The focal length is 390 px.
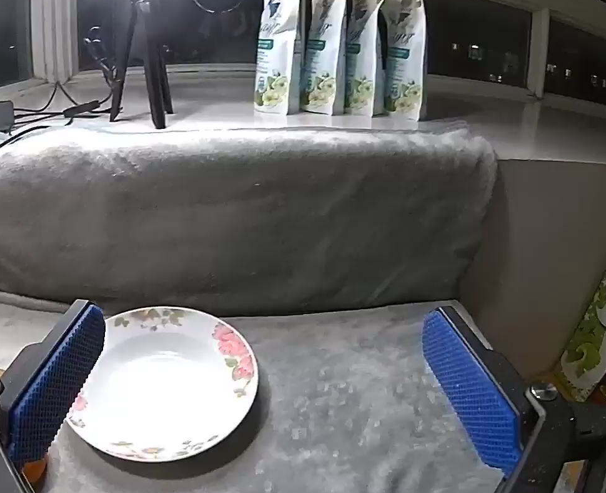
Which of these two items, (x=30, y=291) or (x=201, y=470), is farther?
(x=30, y=291)

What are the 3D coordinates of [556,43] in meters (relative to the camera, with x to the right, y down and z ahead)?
(0.982, -0.702, 1.060)

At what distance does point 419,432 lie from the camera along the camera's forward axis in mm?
299

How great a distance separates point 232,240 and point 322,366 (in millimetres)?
154

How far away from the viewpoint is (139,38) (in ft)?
1.231

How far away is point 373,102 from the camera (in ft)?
1.655

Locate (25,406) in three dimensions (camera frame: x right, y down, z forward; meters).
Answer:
(-0.057, 0.037, 0.061)

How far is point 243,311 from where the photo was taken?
1.403 feet

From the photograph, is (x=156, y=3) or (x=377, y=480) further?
(x=156, y=3)

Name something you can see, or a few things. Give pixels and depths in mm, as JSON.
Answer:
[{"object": "flowered plate", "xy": [168, 384], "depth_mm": 324}]

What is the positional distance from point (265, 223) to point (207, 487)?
0.822 ft

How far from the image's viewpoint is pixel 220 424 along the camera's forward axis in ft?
0.910

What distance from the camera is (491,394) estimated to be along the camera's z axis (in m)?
0.078

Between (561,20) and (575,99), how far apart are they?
330mm

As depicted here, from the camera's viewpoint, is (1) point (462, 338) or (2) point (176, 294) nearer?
(1) point (462, 338)

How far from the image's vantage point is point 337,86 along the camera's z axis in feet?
1.608

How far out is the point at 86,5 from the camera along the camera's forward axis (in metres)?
0.844

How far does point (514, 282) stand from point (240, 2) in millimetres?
985
